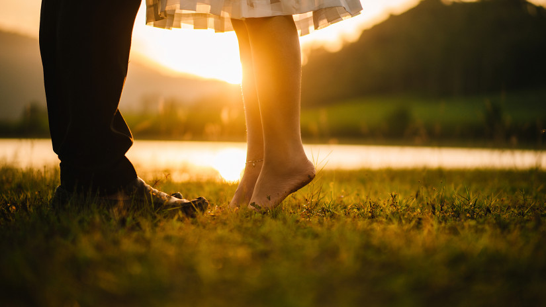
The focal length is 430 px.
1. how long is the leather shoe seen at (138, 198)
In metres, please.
About 0.290 metres.
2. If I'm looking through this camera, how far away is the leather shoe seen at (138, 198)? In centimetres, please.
About 80.0 centimetres.
